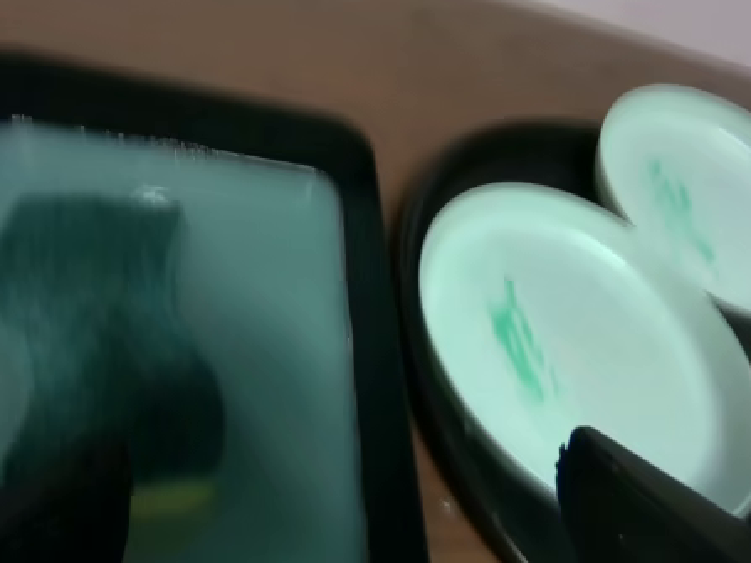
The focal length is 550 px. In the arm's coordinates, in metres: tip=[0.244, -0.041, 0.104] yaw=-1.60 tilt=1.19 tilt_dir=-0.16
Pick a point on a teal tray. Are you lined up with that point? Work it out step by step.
Teal tray: at (308, 294)
Going straight down, the gripper lands: below the image
Offset right in the image ≈ 0.015 m
Offset up in the image ≈ 0.113 m
Image right, in the arm's axes = (cos(yaw), sin(yaw)) = (cos(-1.60), sin(-1.60)) = (-0.029, -1.000)
Image up, in the arm's axes = (-sin(yaw), cos(yaw)) = (1.000, -0.029)
Move = offset right · image right + offset up · image up = 0.015 · (-0.029, -1.000) + 0.113 · (1.000, -0.029) = (0.113, -0.018) m
New position = tip + move = (0.244, -0.041) + (0.113, -0.018) = (0.357, -0.059) m
Distance to move = √(0.113² + (-0.018)²) = 0.114 m
Lined up (within 0.02 m)? 0.114 ≥ 0.02, so no
